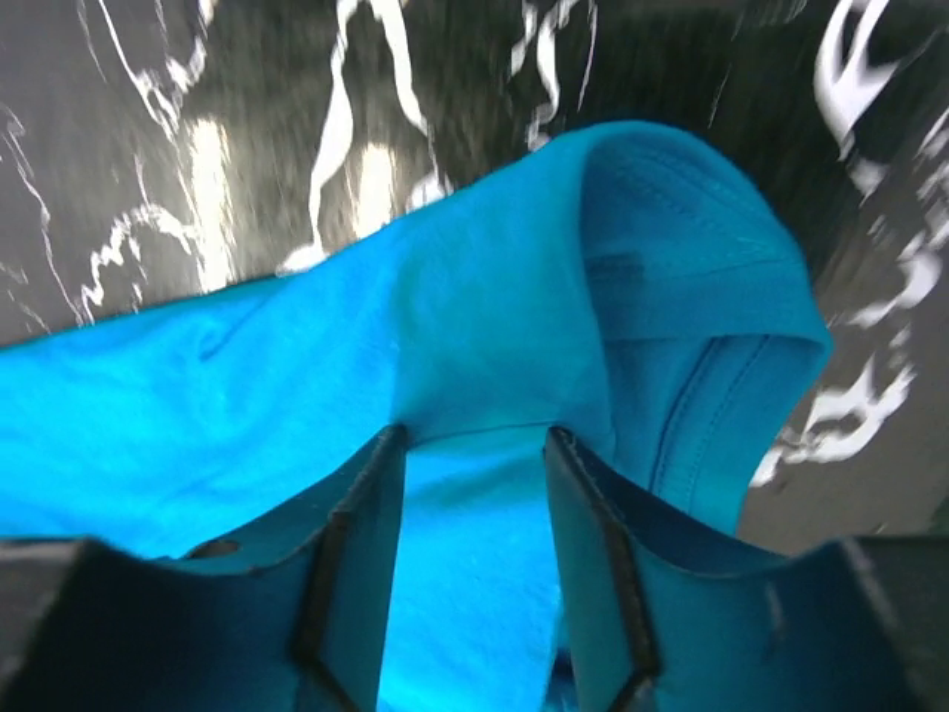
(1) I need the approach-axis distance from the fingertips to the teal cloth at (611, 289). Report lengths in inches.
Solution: 0.5 inches
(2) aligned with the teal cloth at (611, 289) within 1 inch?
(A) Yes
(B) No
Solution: (B) No
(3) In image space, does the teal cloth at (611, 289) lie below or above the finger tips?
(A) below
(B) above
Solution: (B) above
